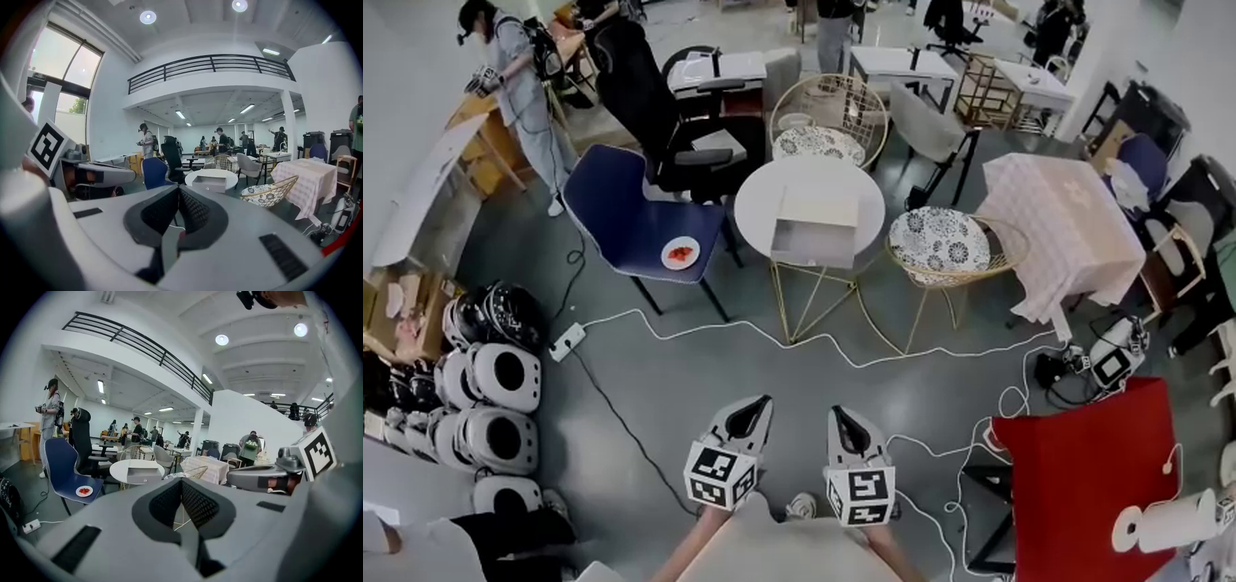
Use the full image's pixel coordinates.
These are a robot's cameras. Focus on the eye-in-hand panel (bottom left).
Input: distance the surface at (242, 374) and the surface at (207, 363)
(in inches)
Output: 113.1 in
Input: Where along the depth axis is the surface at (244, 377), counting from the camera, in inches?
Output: 171.9 in
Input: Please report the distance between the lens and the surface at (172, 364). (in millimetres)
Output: 2374 mm
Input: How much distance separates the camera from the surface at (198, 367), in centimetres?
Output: 343.0 cm
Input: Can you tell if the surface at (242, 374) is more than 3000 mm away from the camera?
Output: yes
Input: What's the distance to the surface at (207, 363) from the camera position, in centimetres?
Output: 347.3 cm
